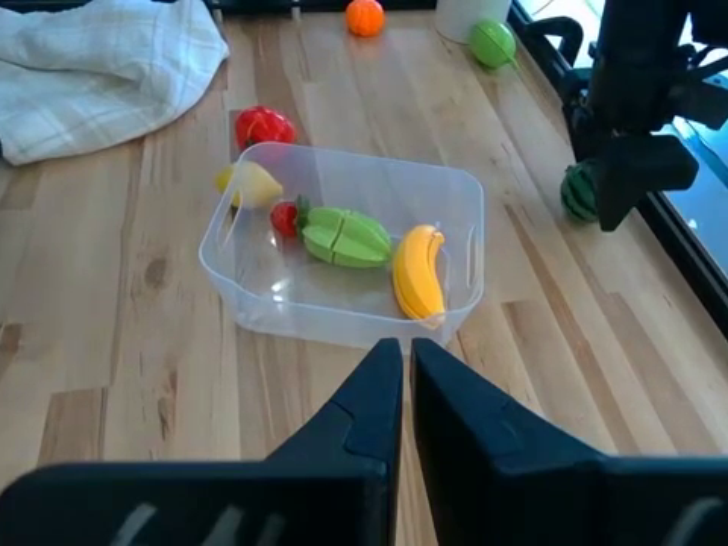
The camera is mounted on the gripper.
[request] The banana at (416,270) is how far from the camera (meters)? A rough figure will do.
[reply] Its depth is about 0.40 m.
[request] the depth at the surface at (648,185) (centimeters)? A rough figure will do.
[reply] Somewhere near 41 cm.
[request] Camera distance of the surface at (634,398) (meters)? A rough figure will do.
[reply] Maybe 0.39 m.
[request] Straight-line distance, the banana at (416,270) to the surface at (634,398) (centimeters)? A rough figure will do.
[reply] ~20 cm
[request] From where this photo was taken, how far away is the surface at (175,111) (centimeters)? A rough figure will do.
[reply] I'd say 54 cm.
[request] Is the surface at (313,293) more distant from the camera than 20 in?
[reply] No.
